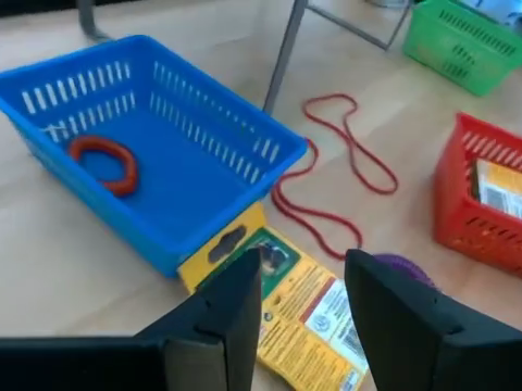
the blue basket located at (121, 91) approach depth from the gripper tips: 17.3 centimeters.
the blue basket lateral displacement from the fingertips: 12.2 centimeters to the left.
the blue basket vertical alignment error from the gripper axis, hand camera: 4.2 centimeters up.
